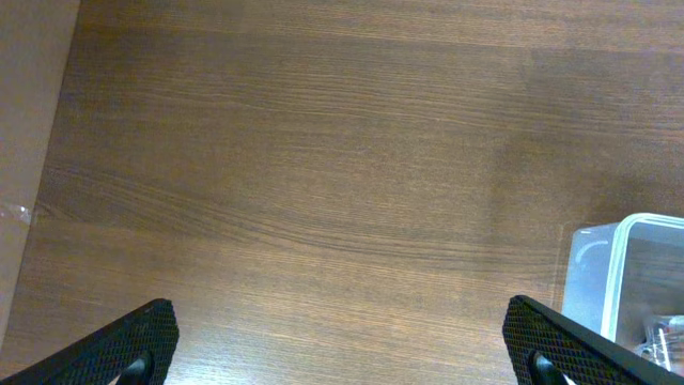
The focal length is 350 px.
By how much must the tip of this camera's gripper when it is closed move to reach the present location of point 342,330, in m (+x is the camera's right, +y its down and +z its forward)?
(0.000, 0.123, 0.301)

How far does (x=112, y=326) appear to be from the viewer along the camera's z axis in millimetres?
75

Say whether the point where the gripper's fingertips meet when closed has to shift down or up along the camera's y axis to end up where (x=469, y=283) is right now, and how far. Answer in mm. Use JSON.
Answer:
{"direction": "down", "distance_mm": 67}

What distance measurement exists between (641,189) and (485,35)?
9.84 inches

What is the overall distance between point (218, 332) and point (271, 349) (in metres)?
0.069

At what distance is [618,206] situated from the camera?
1.248 feet

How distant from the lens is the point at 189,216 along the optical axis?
0.438m

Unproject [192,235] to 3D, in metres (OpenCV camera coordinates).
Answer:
(-0.189, 0.053, 0.433)

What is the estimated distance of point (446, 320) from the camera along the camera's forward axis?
1.263ft

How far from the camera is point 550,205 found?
1.276ft

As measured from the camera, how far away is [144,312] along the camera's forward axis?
3.22 inches

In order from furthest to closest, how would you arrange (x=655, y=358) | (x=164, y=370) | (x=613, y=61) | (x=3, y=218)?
(x=3, y=218) > (x=613, y=61) > (x=655, y=358) > (x=164, y=370)

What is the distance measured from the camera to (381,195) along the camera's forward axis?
1.355ft

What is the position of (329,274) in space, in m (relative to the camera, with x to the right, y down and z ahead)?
(-0.016, 0.094, 0.407)

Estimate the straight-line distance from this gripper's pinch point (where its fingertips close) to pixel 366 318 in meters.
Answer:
0.320

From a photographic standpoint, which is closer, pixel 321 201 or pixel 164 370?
pixel 164 370

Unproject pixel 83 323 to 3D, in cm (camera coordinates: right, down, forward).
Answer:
(-32.9, 16.4, 43.4)

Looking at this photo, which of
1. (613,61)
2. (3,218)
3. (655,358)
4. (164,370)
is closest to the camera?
(164,370)

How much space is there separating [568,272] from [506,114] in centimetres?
19.0

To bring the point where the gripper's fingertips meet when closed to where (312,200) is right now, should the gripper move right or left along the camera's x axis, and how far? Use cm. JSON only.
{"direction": "left", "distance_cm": 3.6}

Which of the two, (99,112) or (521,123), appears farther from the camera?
(99,112)

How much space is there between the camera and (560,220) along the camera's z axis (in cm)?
38.5

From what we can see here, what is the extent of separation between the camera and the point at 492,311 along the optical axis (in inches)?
14.98

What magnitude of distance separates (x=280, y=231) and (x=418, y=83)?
0.247 metres

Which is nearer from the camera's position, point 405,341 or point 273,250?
point 405,341

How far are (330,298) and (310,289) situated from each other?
0.026 m

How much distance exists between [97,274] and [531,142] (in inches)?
22.06
